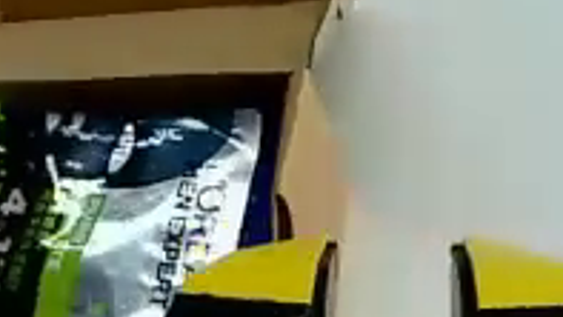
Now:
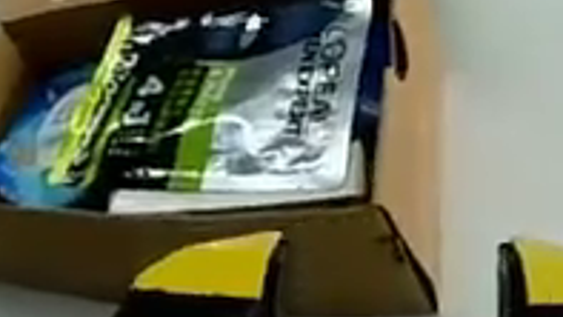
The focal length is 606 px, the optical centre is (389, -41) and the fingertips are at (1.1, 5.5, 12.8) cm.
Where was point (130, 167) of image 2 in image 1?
out of view
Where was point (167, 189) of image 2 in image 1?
out of view
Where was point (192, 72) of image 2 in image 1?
[57, 195]
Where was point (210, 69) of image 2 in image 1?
[76, 193]
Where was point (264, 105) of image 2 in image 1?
[132, 250]
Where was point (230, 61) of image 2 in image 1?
[98, 186]
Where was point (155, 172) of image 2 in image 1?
[16, 313]
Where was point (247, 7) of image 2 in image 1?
[122, 120]
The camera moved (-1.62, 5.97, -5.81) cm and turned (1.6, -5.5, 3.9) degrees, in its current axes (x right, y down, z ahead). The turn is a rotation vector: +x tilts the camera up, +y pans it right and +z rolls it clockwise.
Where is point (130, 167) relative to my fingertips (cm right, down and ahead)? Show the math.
In image 1: out of view, so can't triangulate
Estimated depth ~ 24.5 cm
Right of the camera ~ -11.8 cm
Down from the camera ~ 9.4 cm
Offset = (right, down, depth) - fingertips = (-11.8, 9.4, 24.5) - (1.1, 5.5, 12.8) = (-12.9, 3.9, 11.7) cm
Would closing now pinch that exact spot? no
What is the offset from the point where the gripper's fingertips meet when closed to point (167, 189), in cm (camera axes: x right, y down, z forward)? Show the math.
In image 1: out of view, so can't triangulate
Estimated depth ~ 23.1 cm
Right of the camera ~ -9.4 cm
Down from the camera ~ 9.7 cm
Offset = (right, down, depth) - fingertips = (-9.4, 9.7, 23.1) - (1.1, 5.5, 12.8) = (-10.5, 4.2, 10.3) cm
Would closing now pinch that exact spot? no
